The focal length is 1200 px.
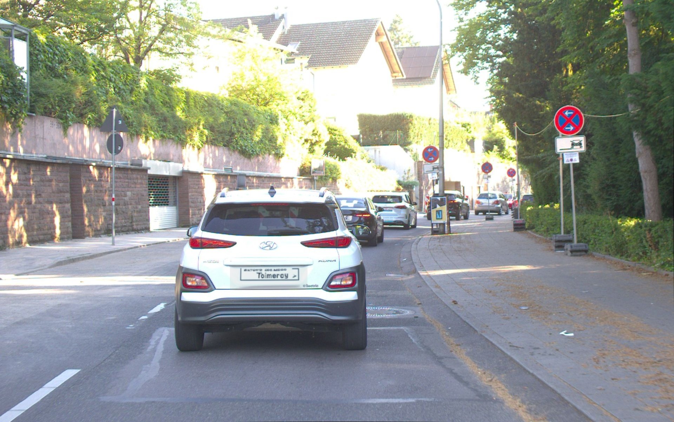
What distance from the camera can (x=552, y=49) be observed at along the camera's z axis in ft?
130

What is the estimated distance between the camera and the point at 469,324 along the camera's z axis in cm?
1357

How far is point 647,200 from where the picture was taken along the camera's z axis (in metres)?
27.8

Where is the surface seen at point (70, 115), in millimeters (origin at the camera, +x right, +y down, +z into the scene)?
(-8032, -2749, 36549)

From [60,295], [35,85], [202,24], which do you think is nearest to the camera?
[60,295]

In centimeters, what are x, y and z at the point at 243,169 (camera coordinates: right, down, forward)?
(-446, -179, 5852)

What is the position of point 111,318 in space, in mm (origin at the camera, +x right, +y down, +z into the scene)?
(-2702, 1342, 14522)

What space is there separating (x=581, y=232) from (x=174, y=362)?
60.7ft

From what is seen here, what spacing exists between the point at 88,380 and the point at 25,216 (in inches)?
851

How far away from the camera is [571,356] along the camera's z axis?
10.4m

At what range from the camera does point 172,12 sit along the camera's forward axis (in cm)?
4956

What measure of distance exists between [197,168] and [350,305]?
39230 millimetres

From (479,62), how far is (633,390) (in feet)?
162

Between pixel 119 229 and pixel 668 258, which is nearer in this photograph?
pixel 668 258

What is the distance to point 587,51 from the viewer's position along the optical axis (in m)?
33.6

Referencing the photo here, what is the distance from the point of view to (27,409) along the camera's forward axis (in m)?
8.47

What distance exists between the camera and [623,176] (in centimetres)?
2846

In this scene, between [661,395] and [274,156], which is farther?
[274,156]

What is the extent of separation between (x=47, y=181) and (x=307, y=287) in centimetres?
2327

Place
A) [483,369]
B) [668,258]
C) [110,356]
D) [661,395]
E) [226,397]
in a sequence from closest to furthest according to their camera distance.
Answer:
1. [661,395]
2. [226,397]
3. [483,369]
4. [110,356]
5. [668,258]

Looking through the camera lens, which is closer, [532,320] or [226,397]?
[226,397]

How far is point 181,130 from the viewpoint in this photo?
162 feet

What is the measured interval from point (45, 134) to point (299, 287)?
25306 millimetres
